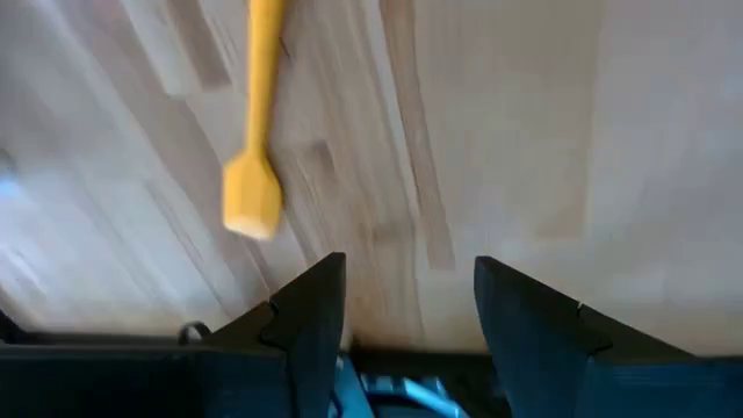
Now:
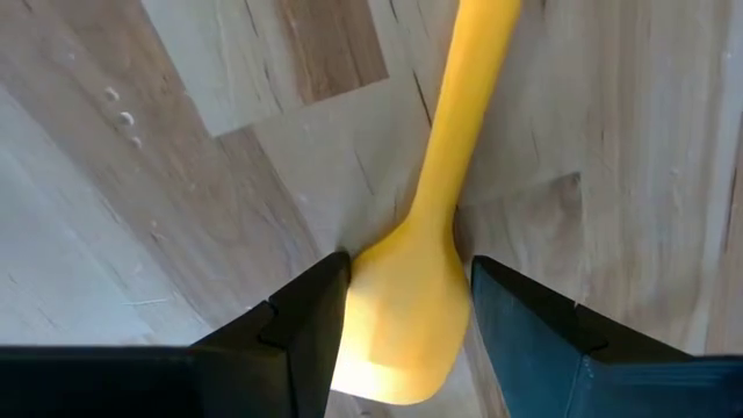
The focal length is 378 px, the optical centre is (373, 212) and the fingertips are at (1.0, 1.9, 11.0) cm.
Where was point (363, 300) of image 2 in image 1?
[236, 181]
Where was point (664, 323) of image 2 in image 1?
[399, 240]
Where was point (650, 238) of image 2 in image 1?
[374, 182]
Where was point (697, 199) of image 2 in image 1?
[392, 163]
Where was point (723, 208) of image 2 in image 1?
[410, 170]
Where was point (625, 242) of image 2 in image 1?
[361, 183]
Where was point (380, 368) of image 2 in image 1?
[244, 215]
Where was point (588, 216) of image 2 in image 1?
[336, 165]
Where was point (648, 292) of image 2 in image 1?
[382, 216]
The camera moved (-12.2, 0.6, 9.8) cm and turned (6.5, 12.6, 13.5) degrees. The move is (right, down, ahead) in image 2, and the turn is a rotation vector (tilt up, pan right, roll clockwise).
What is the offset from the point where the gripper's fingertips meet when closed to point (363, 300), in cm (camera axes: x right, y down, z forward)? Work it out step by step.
Match in image 1: (236, 181)
Lens distortion: small
With the camera's turn undone = (236, 181) rotated by (-6.5, -12.6, -13.5) degrees = (134, 270)
Shift in x = 134 - 363 = -229 px
Pixels from centre = 134 - 373 = -239 px
Depth = (focal length * move right - pixels from centre * move ahead) / shift = (378 * (-12.2) - (-239) * 9.8) / (-229) = (-4611.6 - (-2342.2)) / (-229) = -2269.4 / (-229) = 9.9 cm
Right of the camera = (x - centre x) * depth / focal length = (363 - 373) * 9.9 / 378 = -0.3 cm
Down from the camera = (y - centre y) * depth / focal length = (300 - 212) * 9.9 / 378 = 2.3 cm
From the fingertips = (right, down, depth) - fingertips = (-0.3, 2.3, 9.9) - (1.0, 1.9, 11.0) = (-1.3, 0.4, -1.1) cm
Would closing now pinch that exact spot? yes
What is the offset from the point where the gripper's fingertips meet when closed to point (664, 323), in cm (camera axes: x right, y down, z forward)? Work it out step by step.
Match in image 1: (399, 240)
Lens distortion: small
With the camera's turn undone = (399, 240) rotated by (-6.5, -12.6, -13.5) degrees = (327, 287)
Shift in x = 327 - 664 = -337 px
Pixels from centre = 327 - 373 = -46 px
Depth = (focal length * move right - pixels from centre * move ahead) / shift = (378 * (-12.2) - (-46) * 9.8) / (-337) = (-4611.6 - (-450.8)) / (-337) = -4160.8 / (-337) = 12.3 cm
Right of the camera ~ 9.6 cm
Down from the camera ~ 3.7 cm
From the fingertips = (right, down, depth) - fingertips = (9.6, 3.7, 12.3) - (1.0, 1.9, 11.0) = (8.6, 1.8, 1.3) cm
Would closing now pinch that exact spot? no
